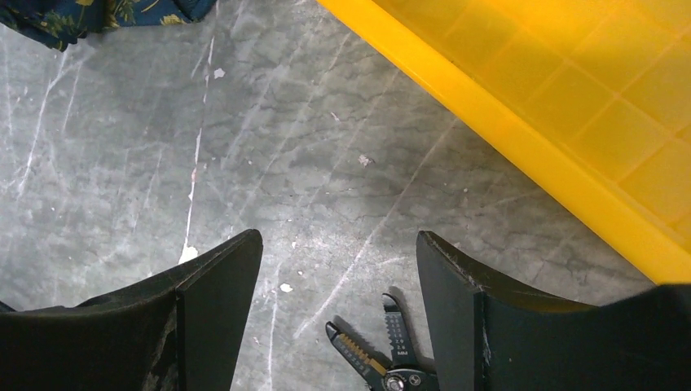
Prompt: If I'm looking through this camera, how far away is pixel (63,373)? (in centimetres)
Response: It's 5.3cm away.

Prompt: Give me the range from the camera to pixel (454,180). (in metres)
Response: Depth: 0.179m.

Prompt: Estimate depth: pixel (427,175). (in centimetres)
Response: That's 18.3cm.

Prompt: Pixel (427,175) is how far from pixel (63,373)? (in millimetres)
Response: Just about 159mm.

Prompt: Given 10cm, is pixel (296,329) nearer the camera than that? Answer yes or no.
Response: No

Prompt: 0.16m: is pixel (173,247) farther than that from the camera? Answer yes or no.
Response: Yes

